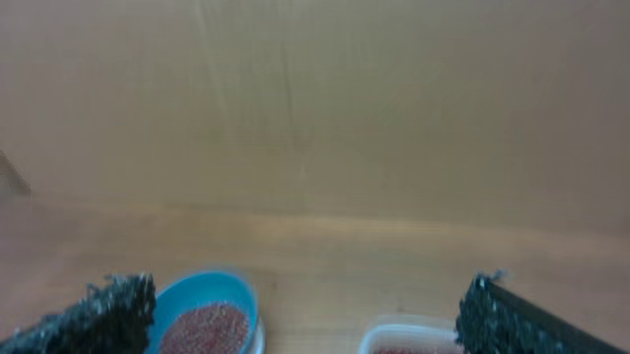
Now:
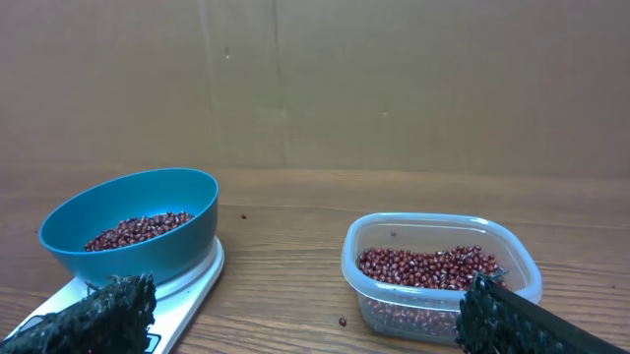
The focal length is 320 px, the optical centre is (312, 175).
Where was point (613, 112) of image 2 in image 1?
[614, 179]
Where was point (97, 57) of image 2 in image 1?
[125, 124]
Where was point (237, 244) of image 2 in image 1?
[272, 321]
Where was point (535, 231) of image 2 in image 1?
hidden
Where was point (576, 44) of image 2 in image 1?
[582, 123]
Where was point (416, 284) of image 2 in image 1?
out of view
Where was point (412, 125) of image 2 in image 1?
[421, 184]
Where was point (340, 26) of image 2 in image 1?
[351, 103]
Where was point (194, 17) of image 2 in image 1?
[210, 93]
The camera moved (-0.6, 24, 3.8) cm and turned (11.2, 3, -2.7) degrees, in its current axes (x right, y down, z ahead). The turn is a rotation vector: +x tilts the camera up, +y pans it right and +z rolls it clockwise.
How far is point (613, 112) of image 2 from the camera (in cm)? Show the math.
Match in image 1: (614, 179)
Lens distortion: small
Without the rotation = (614, 179) rotated by (-11.2, -3, 2.7) degrees = (589, 255)
Shift in y = 255 - 112 = 143 px
Pixels from centre = 255 - 175 = 80 px
Depth = (focal length * move down - pixels from centre * move ahead) / shift = (320 * 24 - 80 * 3.8) / 143 = (7680 - 304) / 143 = 7376 / 143 = 51.6 cm
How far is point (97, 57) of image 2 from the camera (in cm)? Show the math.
Match in image 1: (125, 124)
Lens distortion: small
Without the rotation = (125, 124) rotated by (-11.2, -3, 2.7) degrees = (106, 177)
Shift in y = 177 - 57 = 120 px
Pixels from centre = 177 - 175 = 2 px
Depth = (focal length * move down - pixels from centre * move ahead) / shift = (320 * 24 - 2 * 3.8) / 120 = (7680 - 7.6) / 120 = 7672.4 / 120 = 63.9 cm
